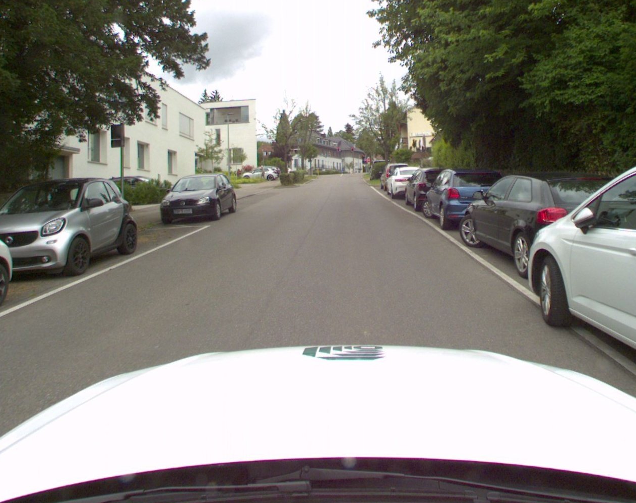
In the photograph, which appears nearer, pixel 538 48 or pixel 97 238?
pixel 97 238

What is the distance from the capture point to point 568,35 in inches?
391

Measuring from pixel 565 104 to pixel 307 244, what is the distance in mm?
7482

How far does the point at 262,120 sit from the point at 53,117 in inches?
974

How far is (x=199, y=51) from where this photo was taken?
47.8ft

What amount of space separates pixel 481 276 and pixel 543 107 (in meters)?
7.04

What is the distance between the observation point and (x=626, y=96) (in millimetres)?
9233

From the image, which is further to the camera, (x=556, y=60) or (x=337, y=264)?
(x=556, y=60)

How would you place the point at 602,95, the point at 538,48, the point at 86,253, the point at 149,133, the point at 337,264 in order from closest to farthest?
the point at 337,264 < the point at 86,253 < the point at 602,95 < the point at 538,48 < the point at 149,133

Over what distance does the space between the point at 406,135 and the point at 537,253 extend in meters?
67.8

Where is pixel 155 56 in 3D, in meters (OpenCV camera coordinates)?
(-4.26, -5.01, 12.28)

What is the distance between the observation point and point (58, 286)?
7.00 metres

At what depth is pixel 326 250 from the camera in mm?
8755

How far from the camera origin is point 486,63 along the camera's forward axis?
13.5 m

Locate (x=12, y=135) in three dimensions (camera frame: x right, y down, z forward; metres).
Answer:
(-9.50, -3.58, 15.19)

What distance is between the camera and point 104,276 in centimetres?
752

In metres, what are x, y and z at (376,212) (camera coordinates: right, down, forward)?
(1.88, -1.26, 15.49)

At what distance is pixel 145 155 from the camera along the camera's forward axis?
34.0 meters

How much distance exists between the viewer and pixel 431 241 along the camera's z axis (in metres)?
9.55

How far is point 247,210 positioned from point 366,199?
594 cm

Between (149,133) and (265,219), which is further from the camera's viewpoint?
(149,133)

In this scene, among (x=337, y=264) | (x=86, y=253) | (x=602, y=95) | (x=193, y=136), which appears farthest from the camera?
(x=193, y=136)

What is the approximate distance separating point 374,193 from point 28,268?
19233mm
